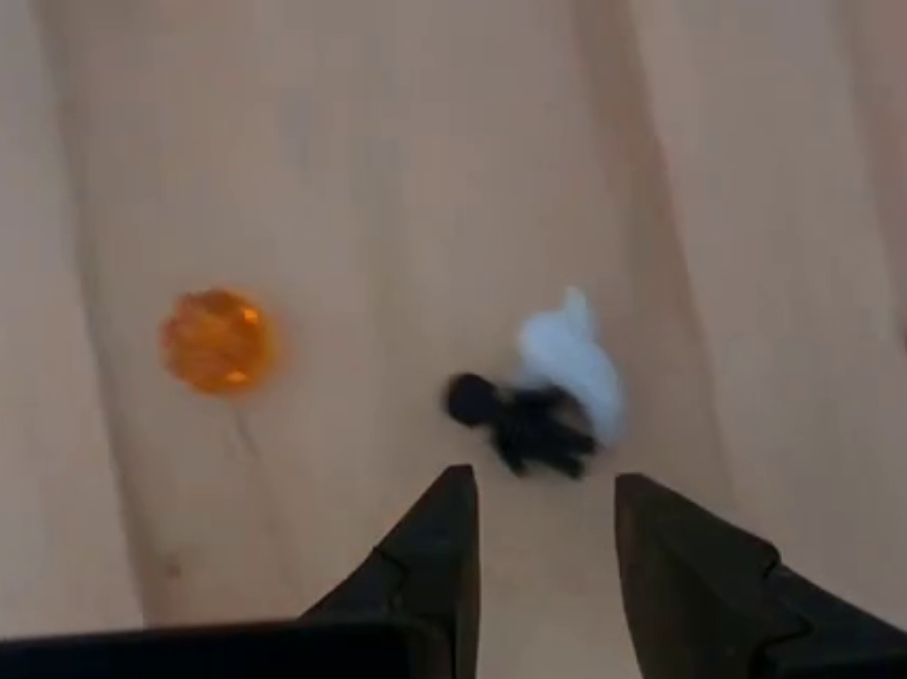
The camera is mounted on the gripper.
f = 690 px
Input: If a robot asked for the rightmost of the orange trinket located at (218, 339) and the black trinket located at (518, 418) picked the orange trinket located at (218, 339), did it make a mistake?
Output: yes
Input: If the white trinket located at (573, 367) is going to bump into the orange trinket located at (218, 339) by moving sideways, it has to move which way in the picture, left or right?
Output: left
